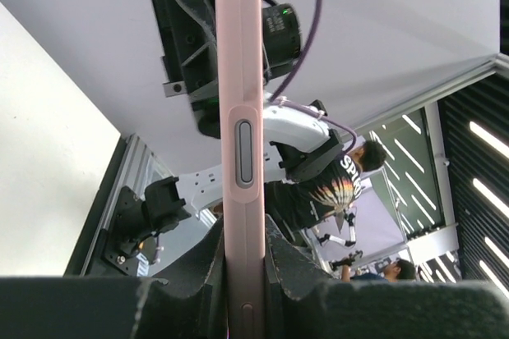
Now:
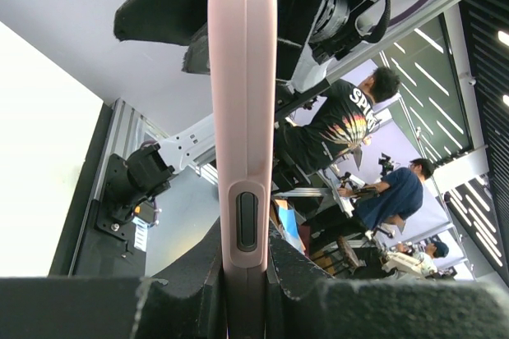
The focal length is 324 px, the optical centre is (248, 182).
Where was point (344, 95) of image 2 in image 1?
[336, 160]
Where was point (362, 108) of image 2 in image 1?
[350, 175]
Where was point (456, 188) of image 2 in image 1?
[427, 262]
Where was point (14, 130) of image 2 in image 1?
[40, 149]
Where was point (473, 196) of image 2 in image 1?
[442, 272]
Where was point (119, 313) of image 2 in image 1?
on the gripper
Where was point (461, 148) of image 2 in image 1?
[433, 223]
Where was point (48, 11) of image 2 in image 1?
[88, 44]
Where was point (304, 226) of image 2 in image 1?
hidden
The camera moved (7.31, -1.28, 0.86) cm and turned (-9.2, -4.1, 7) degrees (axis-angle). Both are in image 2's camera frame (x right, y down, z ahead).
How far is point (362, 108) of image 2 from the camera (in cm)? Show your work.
Match in image 1: (350, 175)
Lens distortion: small
Without the rotation = (350, 175) rotated by (9.2, 4.1, -7) degrees = (373, 107)
Shift in x = 373 - 362 = 11 px
Pixels from centre = 373 - 248 = 125 px
Depth = (focal length × move right - pixels from centre × move ahead) / shift = (324 × 7.31 - 125 × 0.86) / 11 = (2368.44 - 107.5) / 11 = 2260.94 / 11 = 205.5 cm
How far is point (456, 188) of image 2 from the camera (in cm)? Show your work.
Match in image 1: (427, 262)
Lens distortion: small
Without the rotation = (427, 262) rotated by (9.2, 4.1, -7) degrees = (460, 187)
Shift in x = 460 - 456 = 4 px, too small to triangulate
Depth ≈ 461.8 cm
